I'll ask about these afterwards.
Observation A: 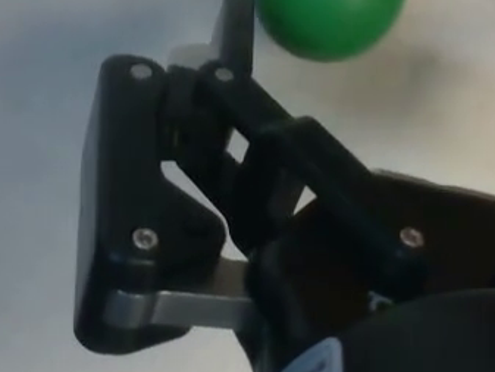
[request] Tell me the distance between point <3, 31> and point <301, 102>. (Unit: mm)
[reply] Approximately 99 millimeters
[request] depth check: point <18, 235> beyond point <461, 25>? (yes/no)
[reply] Yes
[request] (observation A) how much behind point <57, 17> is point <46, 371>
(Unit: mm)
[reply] Approximately 119 millimeters
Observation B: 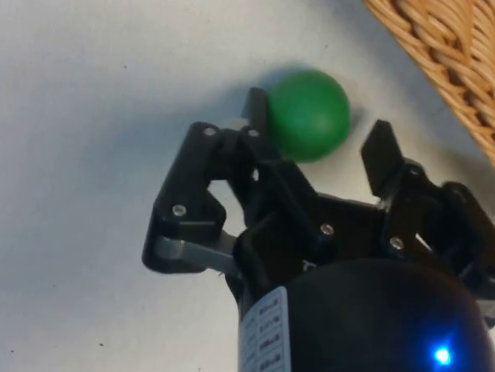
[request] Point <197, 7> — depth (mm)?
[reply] Approximately 231 millimeters
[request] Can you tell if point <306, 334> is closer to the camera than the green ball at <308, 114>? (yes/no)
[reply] Yes
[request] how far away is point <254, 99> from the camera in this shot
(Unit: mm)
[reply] Approximately 238 millimeters
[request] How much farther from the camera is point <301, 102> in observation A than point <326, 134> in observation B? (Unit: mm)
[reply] 77 millimeters
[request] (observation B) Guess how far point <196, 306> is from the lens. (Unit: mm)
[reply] Approximately 373 millimeters
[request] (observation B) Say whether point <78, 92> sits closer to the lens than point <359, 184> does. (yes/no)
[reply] Yes
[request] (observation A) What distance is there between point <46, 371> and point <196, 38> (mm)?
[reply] Approximately 186 millimeters
